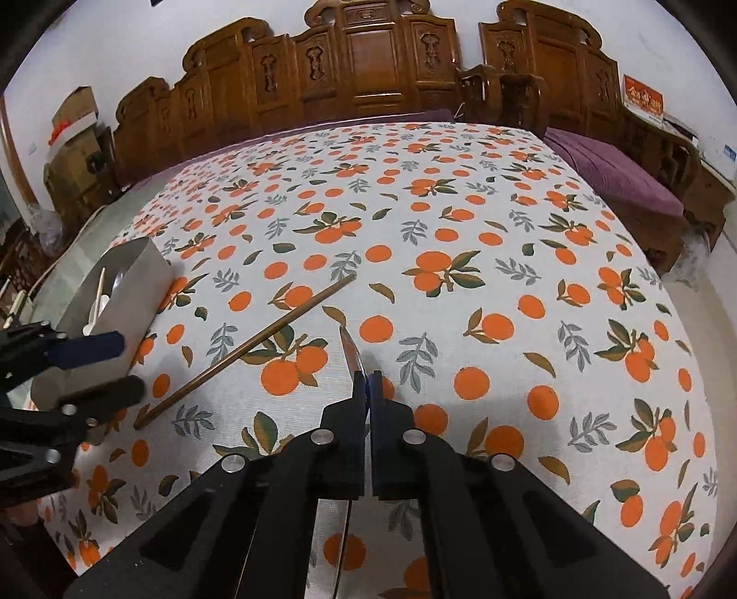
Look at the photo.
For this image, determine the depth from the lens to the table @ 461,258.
21.2 cm
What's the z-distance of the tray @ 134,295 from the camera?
19.3 cm
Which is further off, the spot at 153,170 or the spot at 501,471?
the spot at 153,170
